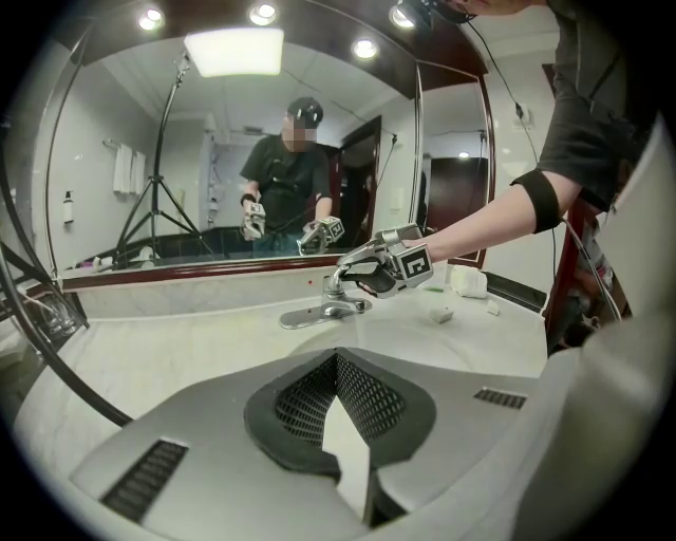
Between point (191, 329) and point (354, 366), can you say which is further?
point (191, 329)

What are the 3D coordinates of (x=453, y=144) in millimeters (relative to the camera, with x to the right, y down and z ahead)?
(718, -752, 683)

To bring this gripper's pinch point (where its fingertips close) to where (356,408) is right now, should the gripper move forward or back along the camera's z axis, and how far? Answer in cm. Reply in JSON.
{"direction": "back", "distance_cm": 3.3}

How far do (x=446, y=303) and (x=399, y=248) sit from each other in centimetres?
40.8

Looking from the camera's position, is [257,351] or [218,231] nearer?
[257,351]

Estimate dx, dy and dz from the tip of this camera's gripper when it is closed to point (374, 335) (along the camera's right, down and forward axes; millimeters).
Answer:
(83, 104, 238)

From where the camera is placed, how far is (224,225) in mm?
1814

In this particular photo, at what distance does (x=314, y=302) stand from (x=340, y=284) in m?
0.128

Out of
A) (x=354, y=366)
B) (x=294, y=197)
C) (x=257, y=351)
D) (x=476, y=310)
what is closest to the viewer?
(x=354, y=366)

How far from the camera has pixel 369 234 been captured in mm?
1332

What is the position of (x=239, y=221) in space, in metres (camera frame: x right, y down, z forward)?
(-1.282, -0.627, 1.902)

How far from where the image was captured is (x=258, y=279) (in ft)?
1.283

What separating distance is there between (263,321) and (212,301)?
0.148 meters

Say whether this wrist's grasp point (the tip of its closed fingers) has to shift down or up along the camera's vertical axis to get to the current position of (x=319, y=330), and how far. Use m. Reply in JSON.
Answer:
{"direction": "down", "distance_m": 0.091}

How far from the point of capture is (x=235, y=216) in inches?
72.82

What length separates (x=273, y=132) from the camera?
1495mm

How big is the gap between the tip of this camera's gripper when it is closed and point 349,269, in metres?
0.244

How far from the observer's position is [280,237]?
3.424 ft

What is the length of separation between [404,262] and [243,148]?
2344 millimetres

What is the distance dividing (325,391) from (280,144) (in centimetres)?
117.4

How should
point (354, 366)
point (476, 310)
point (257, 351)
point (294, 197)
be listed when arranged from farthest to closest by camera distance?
point (294, 197)
point (476, 310)
point (257, 351)
point (354, 366)

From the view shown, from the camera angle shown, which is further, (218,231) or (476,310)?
(218,231)

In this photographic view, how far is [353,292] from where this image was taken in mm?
553

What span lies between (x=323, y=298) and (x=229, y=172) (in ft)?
7.173

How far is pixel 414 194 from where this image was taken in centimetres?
89.5

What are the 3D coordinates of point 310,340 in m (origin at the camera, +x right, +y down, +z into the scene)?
(-0.053, 0.155, 0.319)

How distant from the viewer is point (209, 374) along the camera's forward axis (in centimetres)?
19.6
